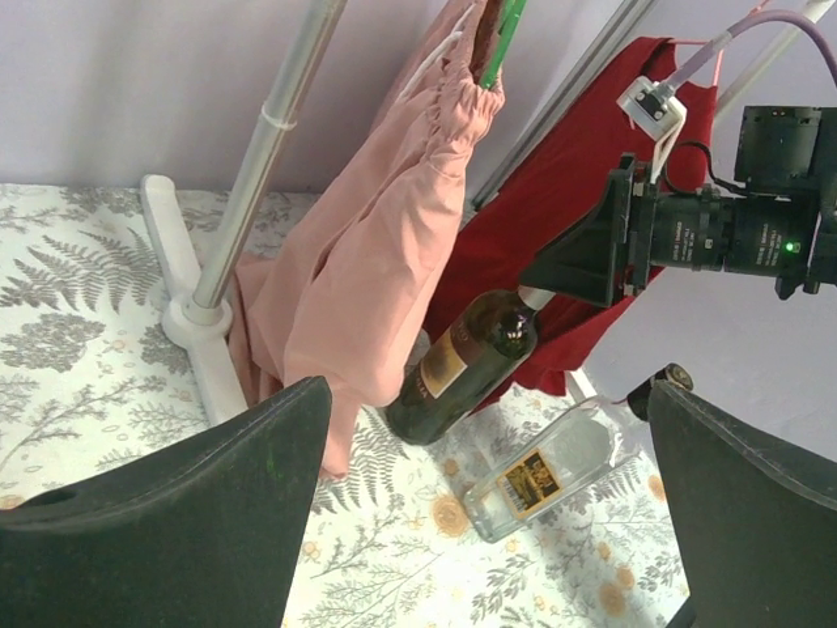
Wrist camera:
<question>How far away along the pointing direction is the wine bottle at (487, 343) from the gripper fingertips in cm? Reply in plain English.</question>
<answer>Still 23 cm.</answer>
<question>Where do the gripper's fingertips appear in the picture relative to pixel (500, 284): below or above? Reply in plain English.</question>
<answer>The gripper's fingertips appear below pixel (500, 284) in the picture.</answer>
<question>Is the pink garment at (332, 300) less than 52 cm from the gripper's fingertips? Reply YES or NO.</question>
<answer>YES</answer>
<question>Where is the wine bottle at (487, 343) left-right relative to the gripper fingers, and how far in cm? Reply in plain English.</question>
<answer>Approximately 1 cm left.</answer>
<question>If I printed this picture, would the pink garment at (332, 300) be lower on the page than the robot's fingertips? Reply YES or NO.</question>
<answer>NO.</answer>
